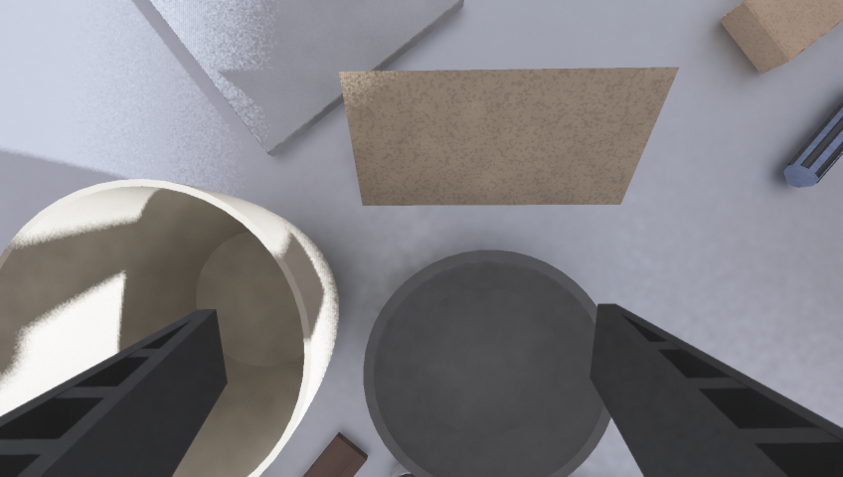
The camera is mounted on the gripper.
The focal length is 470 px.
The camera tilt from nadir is 3 deg.
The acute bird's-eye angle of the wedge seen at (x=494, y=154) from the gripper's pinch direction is 1 deg.
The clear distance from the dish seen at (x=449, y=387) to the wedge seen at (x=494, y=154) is 2.7 centimetres.
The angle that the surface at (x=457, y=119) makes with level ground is 48 deg.
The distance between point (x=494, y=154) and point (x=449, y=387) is 10.1 centimetres.
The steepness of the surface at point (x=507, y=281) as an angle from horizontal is 48 deg.
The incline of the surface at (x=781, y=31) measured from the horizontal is 0 deg.
